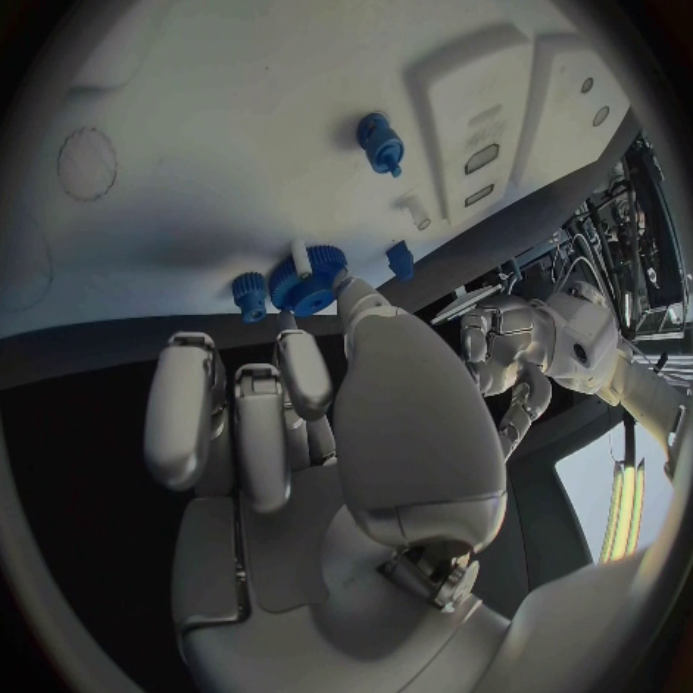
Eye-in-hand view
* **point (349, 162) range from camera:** 7.1 cm.
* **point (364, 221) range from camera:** 11.3 cm.
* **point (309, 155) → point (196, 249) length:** 6.2 cm.
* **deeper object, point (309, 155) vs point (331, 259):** Point (331, 259).
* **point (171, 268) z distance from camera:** 7.1 cm.
